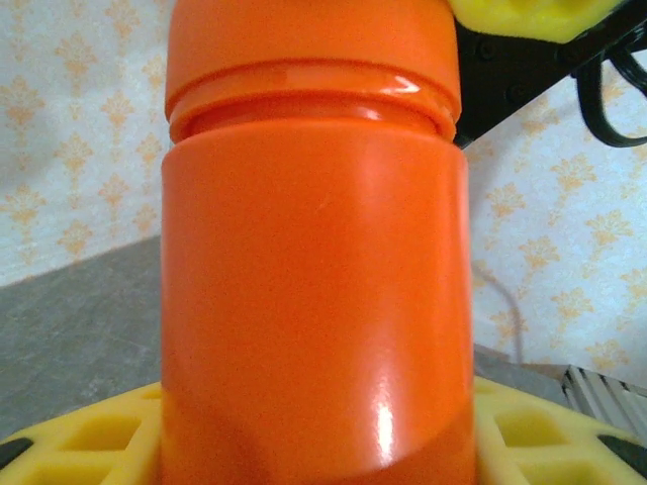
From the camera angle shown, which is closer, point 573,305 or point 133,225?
point 573,305

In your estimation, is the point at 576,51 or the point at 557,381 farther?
the point at 557,381

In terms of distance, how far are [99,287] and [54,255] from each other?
0.288ft

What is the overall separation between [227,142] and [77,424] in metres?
0.053

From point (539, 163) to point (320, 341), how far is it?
2.029 ft

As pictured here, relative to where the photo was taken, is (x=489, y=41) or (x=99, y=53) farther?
(x=99, y=53)

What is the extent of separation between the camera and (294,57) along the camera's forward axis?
5.0cm

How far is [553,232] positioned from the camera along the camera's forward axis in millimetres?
582

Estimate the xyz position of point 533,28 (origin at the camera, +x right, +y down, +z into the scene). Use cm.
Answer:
(3.9, -3.9, 7.1)

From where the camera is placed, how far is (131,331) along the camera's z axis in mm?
464

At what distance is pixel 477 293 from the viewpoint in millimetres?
638

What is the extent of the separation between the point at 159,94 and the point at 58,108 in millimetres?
184

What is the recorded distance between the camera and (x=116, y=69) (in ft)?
1.838

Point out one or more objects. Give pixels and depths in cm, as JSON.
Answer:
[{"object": "cap", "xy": [302, 41], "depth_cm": 5.0}]

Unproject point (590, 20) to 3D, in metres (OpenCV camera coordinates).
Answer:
(0.049, -0.040, 0.071)

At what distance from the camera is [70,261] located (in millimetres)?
581

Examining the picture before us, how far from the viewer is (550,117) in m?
0.546

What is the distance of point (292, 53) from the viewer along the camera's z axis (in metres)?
0.050
